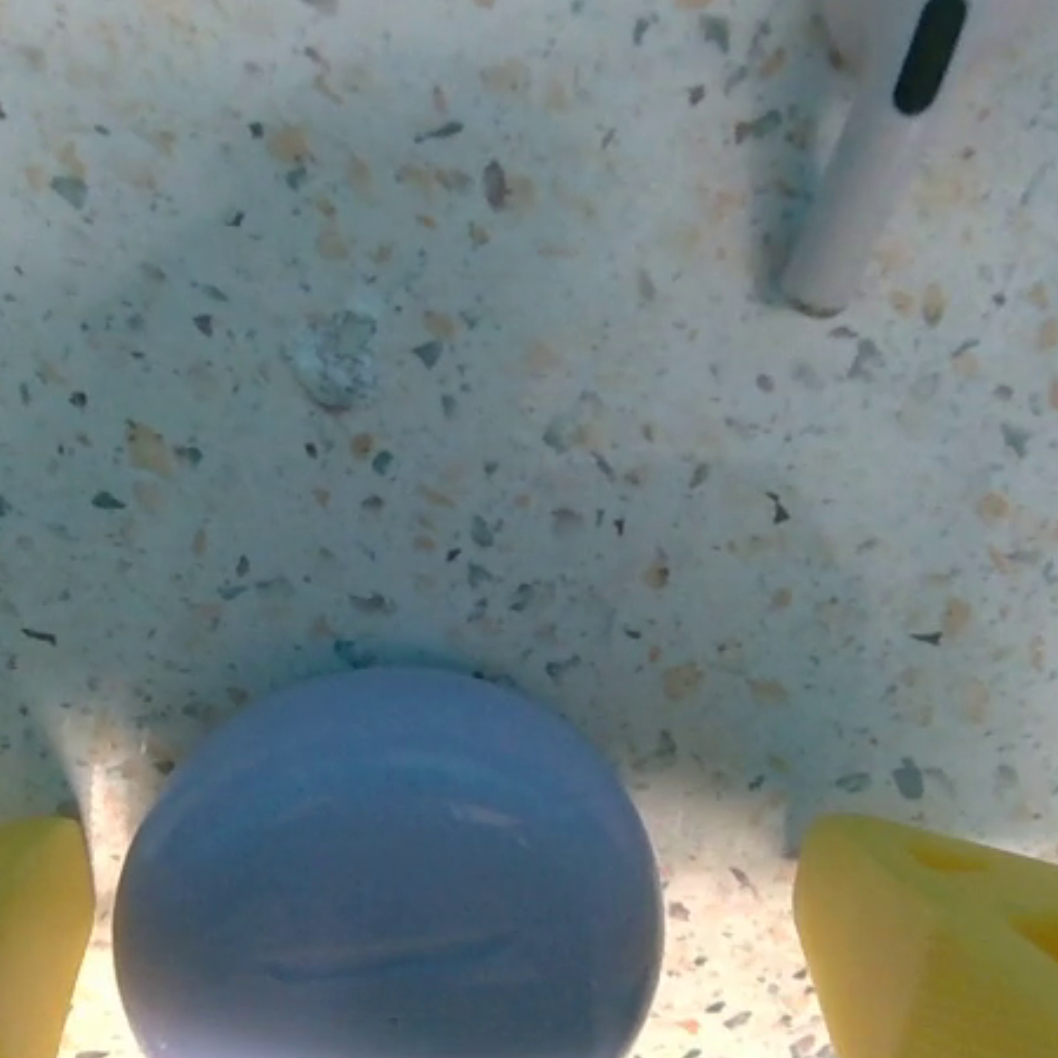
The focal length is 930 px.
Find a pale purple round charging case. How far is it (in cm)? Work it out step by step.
Pixel: (394, 875)
Opposite edges: (123, 871), (656, 871)
Apparent size = 656 - 123 = 533 px
Actual size ≈ 4.6 cm
Distance from the camera = focal length × actual size / apparent size = 930 × 4.6 / 533 = 8.0 cm
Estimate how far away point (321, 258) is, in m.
0.078
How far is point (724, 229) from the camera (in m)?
0.079
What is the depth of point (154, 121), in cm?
7.4
